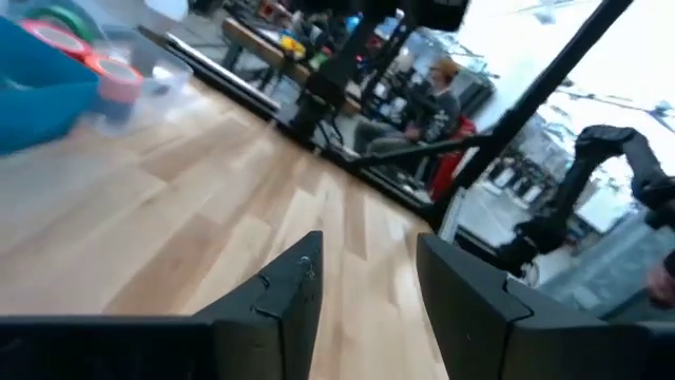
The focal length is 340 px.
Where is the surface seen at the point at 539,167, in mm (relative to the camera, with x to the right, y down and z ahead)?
(2199, -282, 3732)

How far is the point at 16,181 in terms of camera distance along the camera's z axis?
0.881ft

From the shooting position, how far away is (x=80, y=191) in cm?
29.8

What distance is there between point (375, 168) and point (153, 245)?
597 mm

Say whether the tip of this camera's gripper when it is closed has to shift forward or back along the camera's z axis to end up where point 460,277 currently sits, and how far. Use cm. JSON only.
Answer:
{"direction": "back", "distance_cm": 3.5}

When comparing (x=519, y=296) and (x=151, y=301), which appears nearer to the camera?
(x=519, y=296)

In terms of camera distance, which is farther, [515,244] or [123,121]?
[515,244]

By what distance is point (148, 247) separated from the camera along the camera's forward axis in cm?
29.1

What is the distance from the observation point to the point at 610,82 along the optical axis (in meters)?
3.665

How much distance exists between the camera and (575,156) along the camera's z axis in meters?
0.776

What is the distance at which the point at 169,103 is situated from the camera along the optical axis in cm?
53.0

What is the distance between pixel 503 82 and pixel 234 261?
4.380 metres

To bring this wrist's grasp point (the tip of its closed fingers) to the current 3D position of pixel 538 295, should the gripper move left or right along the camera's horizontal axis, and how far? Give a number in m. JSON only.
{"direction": "right", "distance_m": 0.028}

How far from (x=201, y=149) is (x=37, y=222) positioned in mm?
242

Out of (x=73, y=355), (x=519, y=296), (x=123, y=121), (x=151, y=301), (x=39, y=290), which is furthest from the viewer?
(x=123, y=121)

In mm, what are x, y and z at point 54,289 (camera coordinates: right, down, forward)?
(-187, 64, 221)

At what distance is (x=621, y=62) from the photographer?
3.563 metres

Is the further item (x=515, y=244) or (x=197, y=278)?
(x=515, y=244)

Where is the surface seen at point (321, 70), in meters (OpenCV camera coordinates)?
(-0.037, -0.244, 0.678)

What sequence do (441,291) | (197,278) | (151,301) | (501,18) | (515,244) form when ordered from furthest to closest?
(501,18) > (515,244) > (197,278) > (151,301) > (441,291)

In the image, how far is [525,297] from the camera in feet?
0.211

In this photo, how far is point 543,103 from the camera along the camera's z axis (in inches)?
27.28

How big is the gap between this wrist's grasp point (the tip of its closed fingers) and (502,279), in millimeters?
45

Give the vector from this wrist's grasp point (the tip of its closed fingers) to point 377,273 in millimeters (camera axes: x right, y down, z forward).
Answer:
(42, 93, 364)

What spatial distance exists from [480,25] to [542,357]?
4.601 metres

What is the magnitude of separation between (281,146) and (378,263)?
0.305 meters
